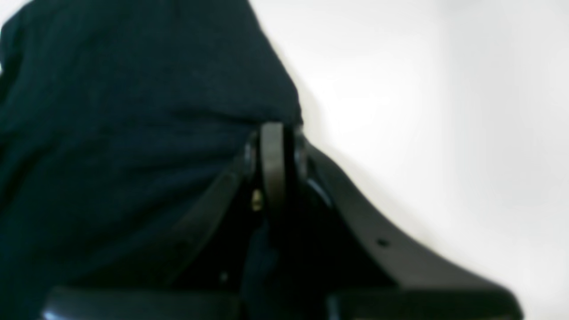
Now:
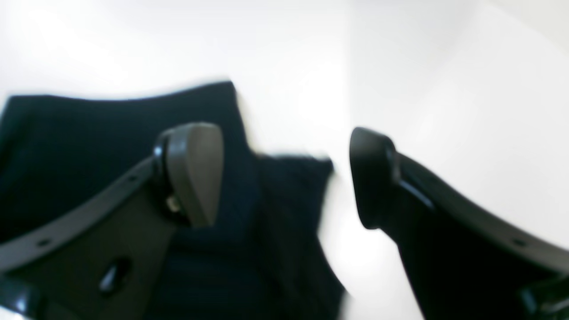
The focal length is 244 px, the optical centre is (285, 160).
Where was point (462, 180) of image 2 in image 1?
out of view
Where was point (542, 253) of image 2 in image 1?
on the gripper
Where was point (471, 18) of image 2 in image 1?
out of view
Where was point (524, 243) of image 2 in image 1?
on the gripper
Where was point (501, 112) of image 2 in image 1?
out of view
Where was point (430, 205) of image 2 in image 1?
on the gripper
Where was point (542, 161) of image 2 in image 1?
out of view
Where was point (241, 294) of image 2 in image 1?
out of view
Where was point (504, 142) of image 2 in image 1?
out of view
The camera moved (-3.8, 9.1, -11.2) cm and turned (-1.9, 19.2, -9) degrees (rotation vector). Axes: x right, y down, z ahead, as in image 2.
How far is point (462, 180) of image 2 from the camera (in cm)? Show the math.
Same point in image 1: out of view, so can't triangulate
Depth by eye ≈ 25.0 cm
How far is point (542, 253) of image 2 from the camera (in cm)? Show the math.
Same point in image 1: it moves with the camera, so can't triangulate
Depth by eye ≈ 4.7 cm
